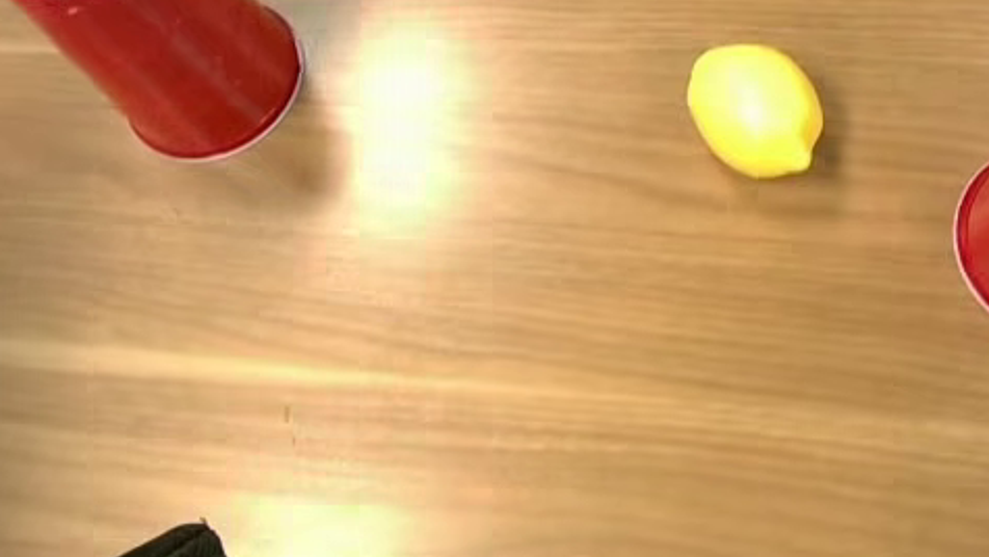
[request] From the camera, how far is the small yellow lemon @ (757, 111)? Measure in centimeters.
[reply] 33 centimeters
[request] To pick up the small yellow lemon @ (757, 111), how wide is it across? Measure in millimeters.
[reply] 56 millimeters
